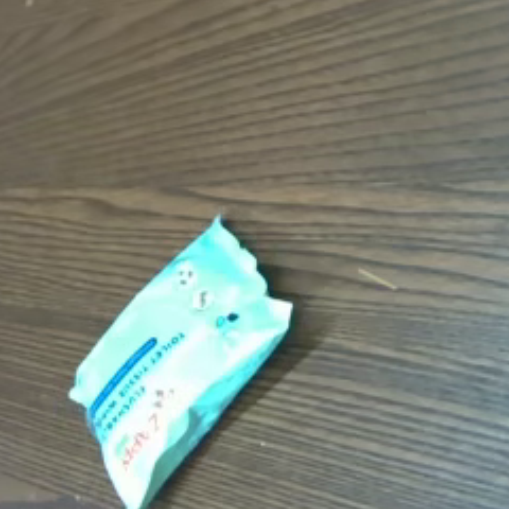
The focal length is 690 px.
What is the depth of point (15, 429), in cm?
37.8
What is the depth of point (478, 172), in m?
0.286
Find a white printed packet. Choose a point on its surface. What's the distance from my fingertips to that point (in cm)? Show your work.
Where the fingertips would meet: pixel (282, 463), depth ≈ 9.5 cm
White printed packet: pixel (194, 334), depth ≈ 30.0 cm
Ahead = object depth - fingertip depth = 30.0 - 9.5 = 20.5 cm
Right of the fingertips ≈ -3.9 cm
Down from the fingertips ≈ 1.9 cm
Straight-line distance = √(ahead² + right² + down²) = √(20.5² + (-3.9)² + 1.9²) = 21.0 cm
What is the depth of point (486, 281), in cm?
27.1
